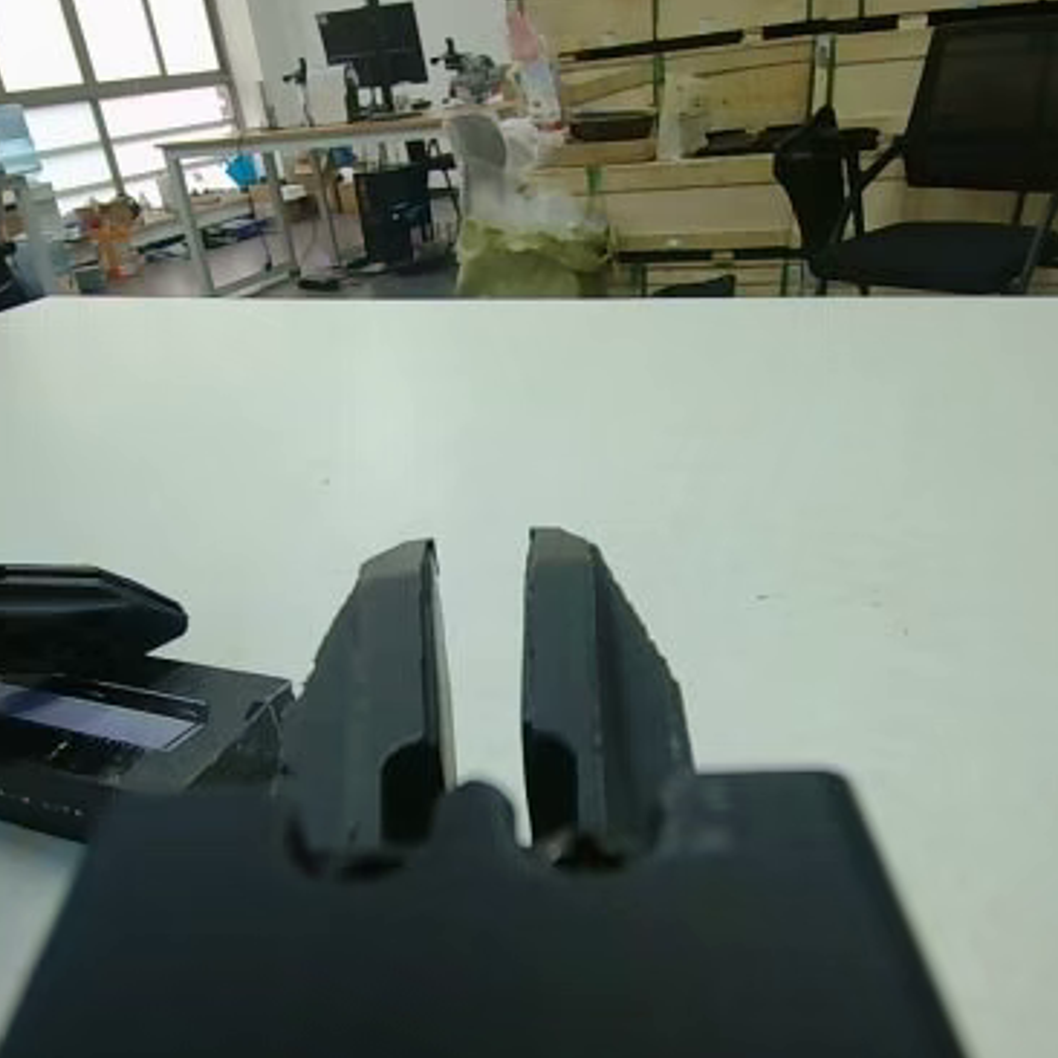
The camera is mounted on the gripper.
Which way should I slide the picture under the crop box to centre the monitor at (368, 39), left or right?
right
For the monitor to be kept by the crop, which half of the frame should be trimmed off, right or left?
right
